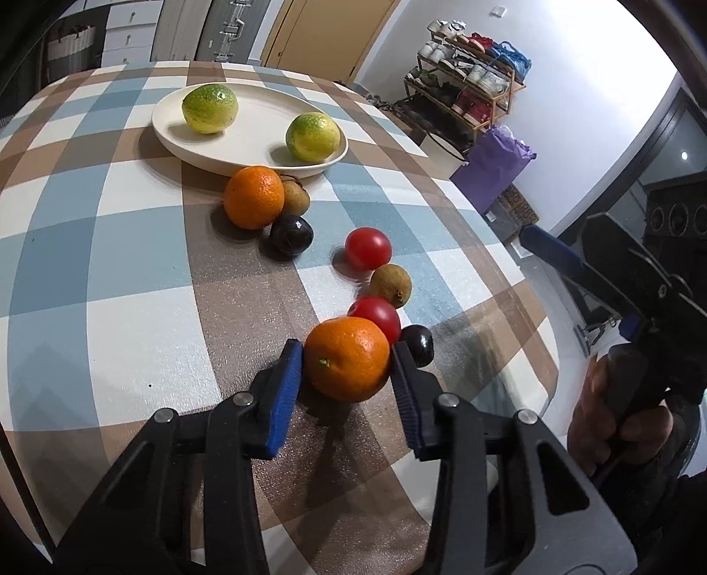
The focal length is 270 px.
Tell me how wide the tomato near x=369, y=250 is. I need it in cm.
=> 3.5 centimetres
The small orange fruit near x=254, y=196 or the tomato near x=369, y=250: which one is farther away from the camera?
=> the tomato
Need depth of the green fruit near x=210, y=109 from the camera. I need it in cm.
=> 19.7 centimetres
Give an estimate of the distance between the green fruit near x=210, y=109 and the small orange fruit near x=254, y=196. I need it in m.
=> 0.130 metres
